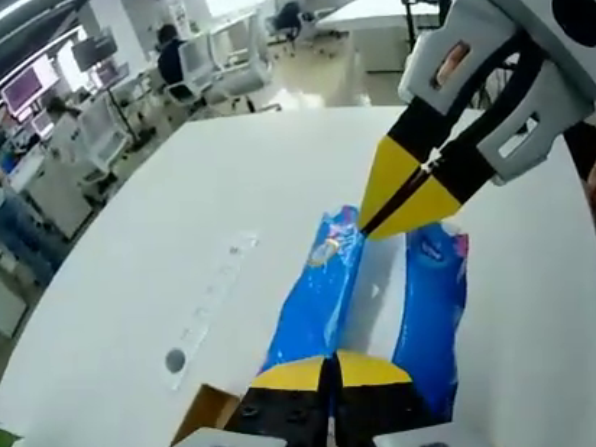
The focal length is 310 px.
* **camera-to-white tabletop at pixel (209, 219) distance:** 0.61 metres
* **camera-to-spot at pixel (113, 175) distance:** 2.43 metres
* **camera-to-spot at pixel (103, 80) distance:** 2.75 metres
* **camera-to-spot at pixel (161, 70) distance:** 2.50 metres
* **camera-to-spot at pixel (308, 94) distance:** 2.80 metres
* **camera-to-spot at pixel (133, 294) distance:** 0.52 metres
* **camera distance the spot at pixel (533, 252) minus the spot at pixel (349, 330):** 0.22 metres
